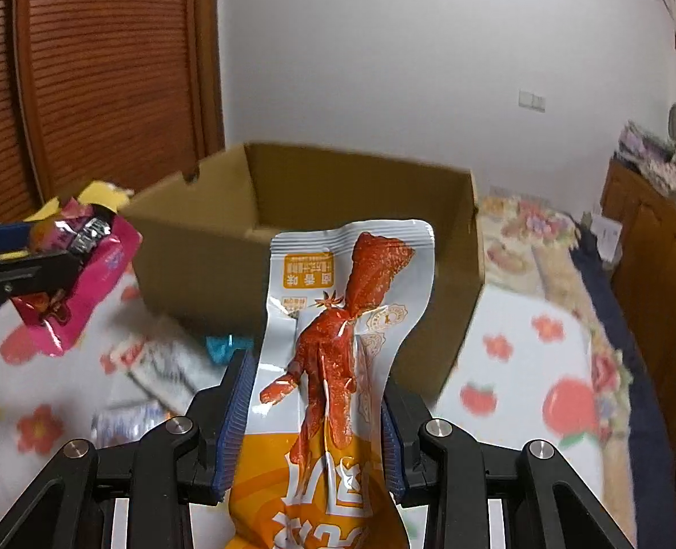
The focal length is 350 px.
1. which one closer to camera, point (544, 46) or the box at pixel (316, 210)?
Going with the box at pixel (316, 210).
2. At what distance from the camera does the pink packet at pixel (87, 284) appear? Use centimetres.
Its depth is about 13.7 centimetres.
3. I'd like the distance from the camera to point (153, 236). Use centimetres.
Roughly 26.2 centimetres.
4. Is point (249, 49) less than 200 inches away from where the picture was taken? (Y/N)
Y
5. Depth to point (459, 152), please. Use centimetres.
188.7 centimetres.
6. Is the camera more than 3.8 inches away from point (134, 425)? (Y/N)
Y
